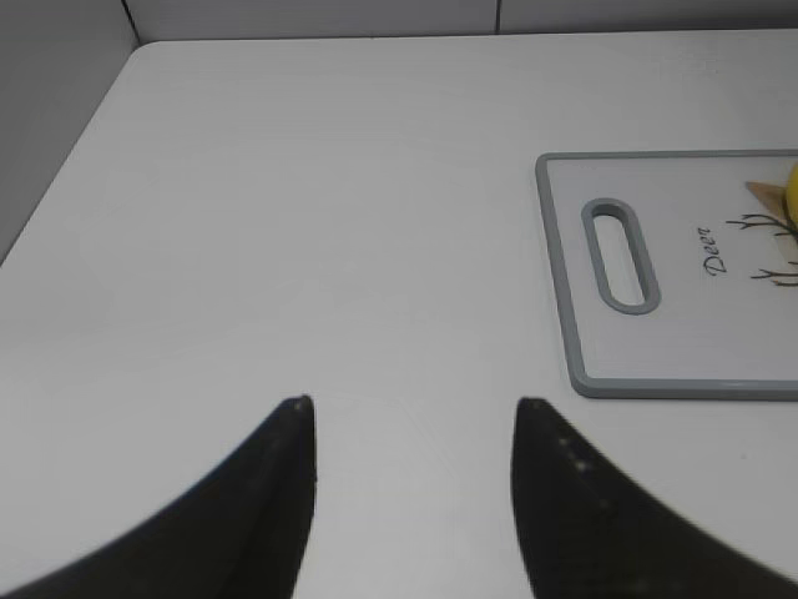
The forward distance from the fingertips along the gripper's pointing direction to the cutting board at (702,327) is 268 millimeters.
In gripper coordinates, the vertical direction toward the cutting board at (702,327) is down.
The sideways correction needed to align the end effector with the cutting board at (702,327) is 193 millimeters right.
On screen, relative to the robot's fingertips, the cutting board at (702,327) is higher.
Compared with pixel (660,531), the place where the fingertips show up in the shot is higher.
